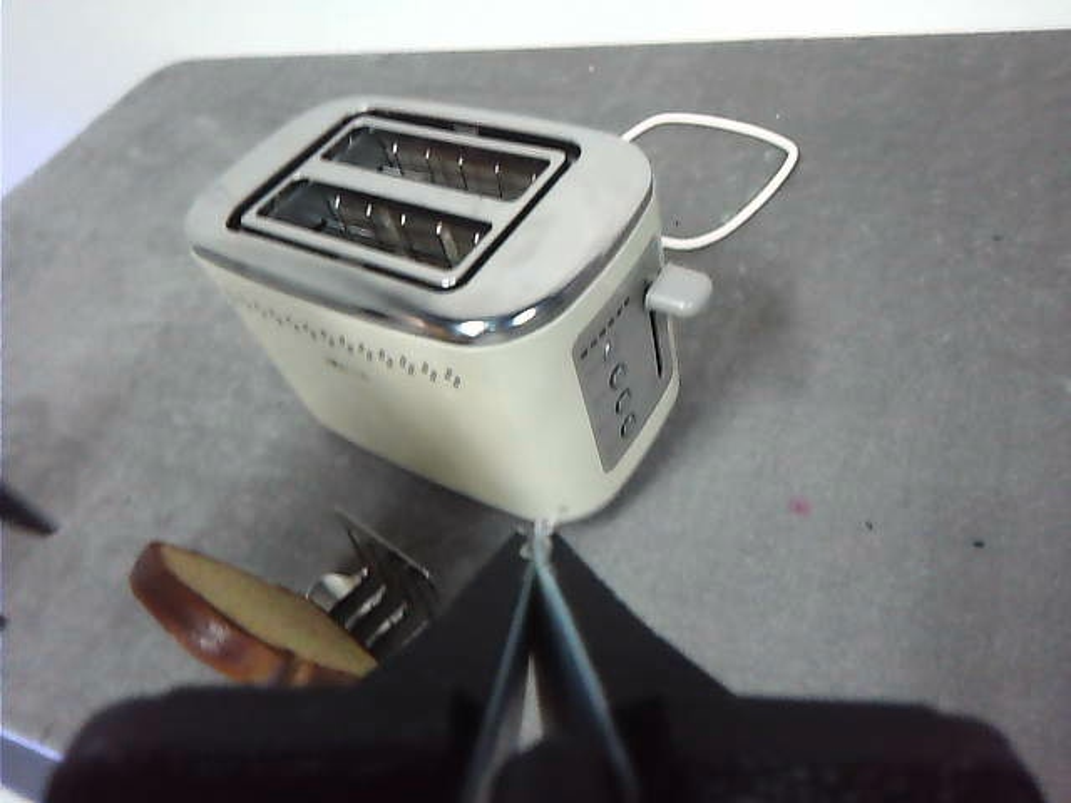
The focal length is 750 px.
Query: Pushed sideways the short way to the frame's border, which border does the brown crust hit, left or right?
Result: left
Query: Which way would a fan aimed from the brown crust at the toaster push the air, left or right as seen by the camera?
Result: right
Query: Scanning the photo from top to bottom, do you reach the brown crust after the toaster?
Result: yes
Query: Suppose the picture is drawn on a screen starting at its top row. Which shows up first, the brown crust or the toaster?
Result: the toaster
